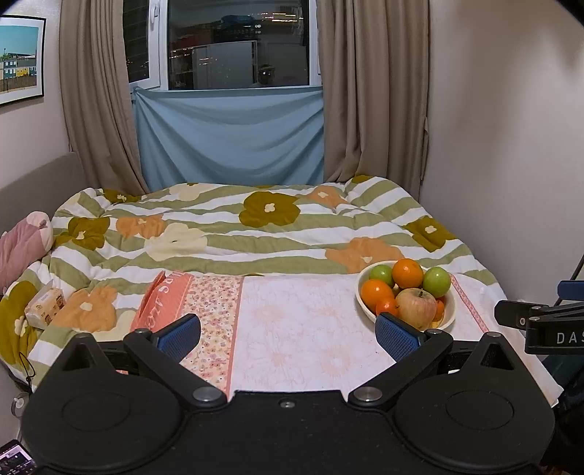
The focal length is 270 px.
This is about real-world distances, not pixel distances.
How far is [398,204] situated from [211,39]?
1413 mm

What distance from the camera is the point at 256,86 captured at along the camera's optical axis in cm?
138.3

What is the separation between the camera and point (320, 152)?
63.06 inches

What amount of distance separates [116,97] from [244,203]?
3.285 feet

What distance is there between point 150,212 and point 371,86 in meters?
1.28

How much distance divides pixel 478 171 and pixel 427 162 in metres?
0.45

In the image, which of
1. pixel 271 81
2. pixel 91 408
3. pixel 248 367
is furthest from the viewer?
pixel 271 81

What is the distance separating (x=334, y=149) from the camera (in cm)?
140.3

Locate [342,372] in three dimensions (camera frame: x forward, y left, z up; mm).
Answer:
(362, -79, -170)

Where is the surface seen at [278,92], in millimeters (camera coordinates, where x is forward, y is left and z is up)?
(1382, 54, 935)

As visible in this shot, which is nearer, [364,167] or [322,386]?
[322,386]

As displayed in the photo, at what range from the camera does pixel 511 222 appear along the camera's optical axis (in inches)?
33.34

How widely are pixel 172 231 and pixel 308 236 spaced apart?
1.785 feet

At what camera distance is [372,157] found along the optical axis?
53.62 inches

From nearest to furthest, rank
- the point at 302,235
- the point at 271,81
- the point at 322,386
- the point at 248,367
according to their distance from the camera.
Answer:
the point at 322,386
the point at 248,367
the point at 302,235
the point at 271,81

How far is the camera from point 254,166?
160.0cm

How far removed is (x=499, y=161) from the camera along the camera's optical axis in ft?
2.81

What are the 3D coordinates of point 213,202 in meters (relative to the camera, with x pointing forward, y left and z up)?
(1.225, 0.348, 0.242)

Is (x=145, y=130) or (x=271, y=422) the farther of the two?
(x=145, y=130)

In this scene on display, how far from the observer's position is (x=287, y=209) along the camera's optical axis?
1.11 meters

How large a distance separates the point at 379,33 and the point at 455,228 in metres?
1.12

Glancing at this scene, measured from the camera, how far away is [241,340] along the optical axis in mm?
415

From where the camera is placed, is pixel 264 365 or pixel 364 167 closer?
pixel 264 365
